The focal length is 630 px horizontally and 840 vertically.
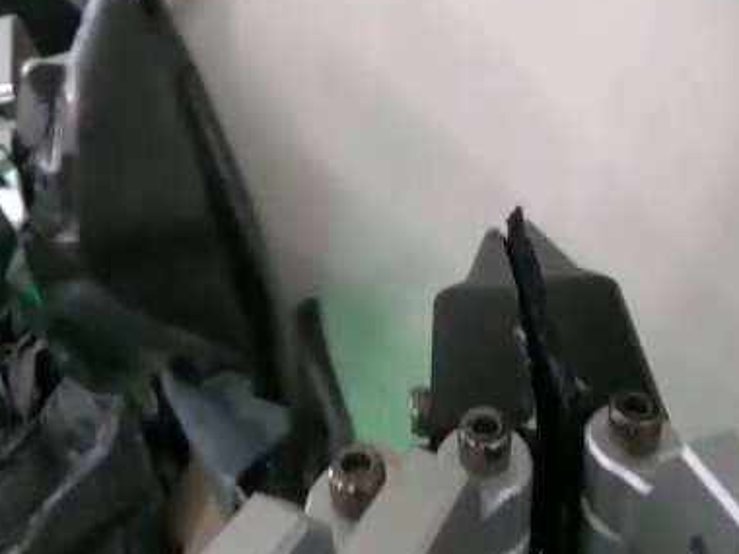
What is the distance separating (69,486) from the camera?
2.682ft

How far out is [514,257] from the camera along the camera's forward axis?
0.414 ft

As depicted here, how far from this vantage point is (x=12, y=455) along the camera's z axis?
0.855 meters

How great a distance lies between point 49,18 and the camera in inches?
49.61

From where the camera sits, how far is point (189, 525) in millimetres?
795

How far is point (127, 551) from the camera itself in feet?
2.642
